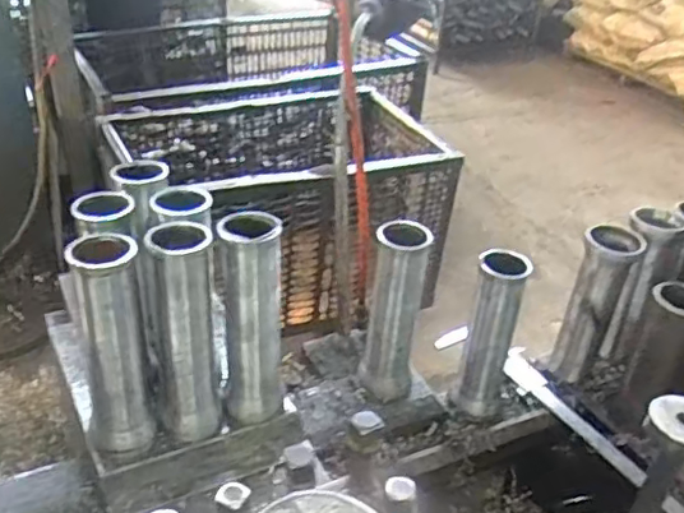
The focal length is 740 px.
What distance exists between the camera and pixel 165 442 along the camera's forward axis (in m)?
0.632

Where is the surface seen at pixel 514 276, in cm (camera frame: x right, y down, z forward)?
(16.6, 1.9, 72.1)

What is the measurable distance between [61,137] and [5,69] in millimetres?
247

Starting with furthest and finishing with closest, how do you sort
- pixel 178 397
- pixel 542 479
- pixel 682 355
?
1. pixel 542 479
2. pixel 682 355
3. pixel 178 397

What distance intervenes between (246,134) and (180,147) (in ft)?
0.672

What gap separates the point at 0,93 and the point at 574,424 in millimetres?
1912

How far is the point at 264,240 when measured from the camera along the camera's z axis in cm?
58.9

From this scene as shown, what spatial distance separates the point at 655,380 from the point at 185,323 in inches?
19.06

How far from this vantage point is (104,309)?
55.7 cm

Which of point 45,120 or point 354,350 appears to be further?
point 45,120

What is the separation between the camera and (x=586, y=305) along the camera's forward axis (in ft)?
2.610

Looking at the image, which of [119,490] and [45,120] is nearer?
[119,490]

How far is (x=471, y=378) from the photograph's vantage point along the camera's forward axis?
0.800 meters

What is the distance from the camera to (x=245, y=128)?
2.214 meters

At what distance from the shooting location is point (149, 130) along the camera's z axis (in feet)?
6.900

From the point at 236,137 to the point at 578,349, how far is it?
1581 millimetres

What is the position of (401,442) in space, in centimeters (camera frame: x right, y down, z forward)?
(6.0, 18.9, 75.5)

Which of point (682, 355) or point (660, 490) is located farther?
point (682, 355)

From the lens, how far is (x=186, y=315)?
592 mm

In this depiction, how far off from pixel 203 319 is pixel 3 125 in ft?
5.843

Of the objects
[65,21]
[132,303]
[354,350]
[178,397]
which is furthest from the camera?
[65,21]

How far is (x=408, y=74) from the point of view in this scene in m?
2.385

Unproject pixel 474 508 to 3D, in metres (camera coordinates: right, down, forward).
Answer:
(0.140, 0.269, 0.794)
